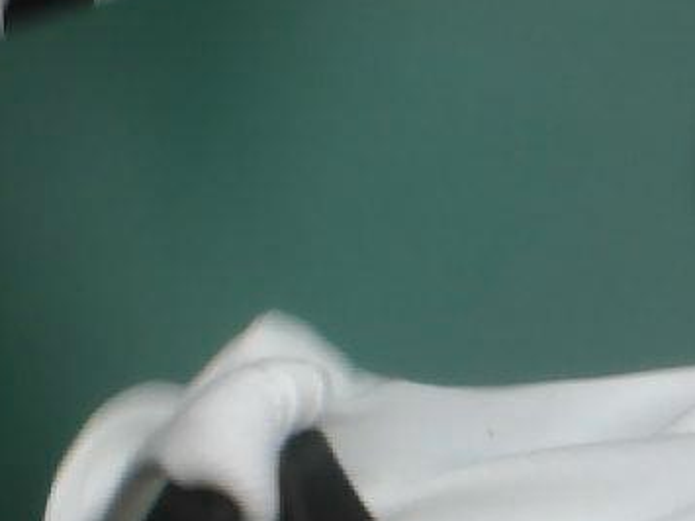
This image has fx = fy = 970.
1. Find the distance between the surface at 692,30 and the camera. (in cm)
About 59.5 cm
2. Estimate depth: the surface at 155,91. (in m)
About 0.552 m
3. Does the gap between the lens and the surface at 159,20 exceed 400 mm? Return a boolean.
True
